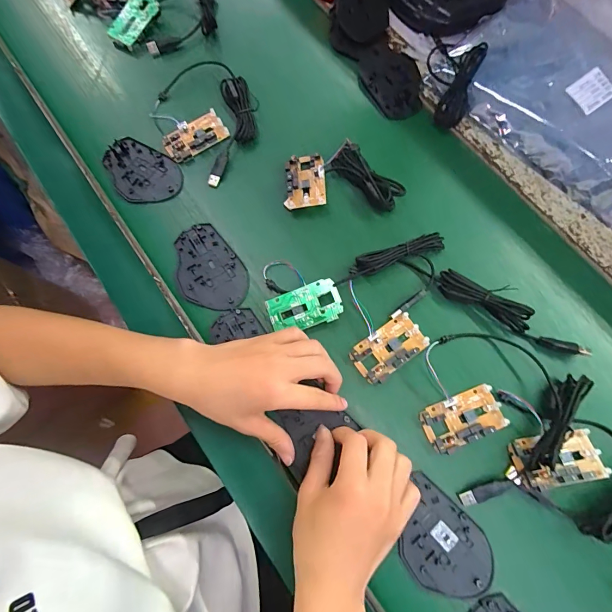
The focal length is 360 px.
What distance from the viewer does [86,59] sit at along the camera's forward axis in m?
0.53

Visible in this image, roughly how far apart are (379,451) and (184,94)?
513 millimetres

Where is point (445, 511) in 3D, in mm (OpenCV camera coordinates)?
(132, 195, 340)

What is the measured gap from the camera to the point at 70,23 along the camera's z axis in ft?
1.84

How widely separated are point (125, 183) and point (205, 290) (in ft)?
0.61

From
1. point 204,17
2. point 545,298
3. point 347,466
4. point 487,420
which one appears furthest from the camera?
point 204,17

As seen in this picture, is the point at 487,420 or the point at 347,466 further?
the point at 487,420

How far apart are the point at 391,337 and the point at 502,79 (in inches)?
14.06

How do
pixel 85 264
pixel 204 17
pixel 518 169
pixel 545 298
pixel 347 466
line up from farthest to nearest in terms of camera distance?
pixel 85 264 → pixel 204 17 → pixel 518 169 → pixel 545 298 → pixel 347 466

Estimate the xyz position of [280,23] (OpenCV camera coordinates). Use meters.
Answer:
(-0.040, -0.447, 0.566)

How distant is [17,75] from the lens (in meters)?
0.54

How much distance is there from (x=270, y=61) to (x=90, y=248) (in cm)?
39.6

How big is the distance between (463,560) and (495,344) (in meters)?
0.21

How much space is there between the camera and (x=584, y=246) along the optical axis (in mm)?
417

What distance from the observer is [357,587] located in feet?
0.92

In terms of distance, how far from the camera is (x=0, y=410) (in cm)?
32.1

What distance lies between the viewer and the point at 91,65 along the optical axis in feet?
1.71

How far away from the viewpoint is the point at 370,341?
38.2 centimetres

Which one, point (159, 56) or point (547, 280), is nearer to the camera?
point (547, 280)

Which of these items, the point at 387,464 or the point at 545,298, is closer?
the point at 387,464

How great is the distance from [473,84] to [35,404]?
1.05 m

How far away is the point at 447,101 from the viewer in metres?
0.45

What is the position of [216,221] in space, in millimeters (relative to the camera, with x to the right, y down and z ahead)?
(-108, -103, 435)
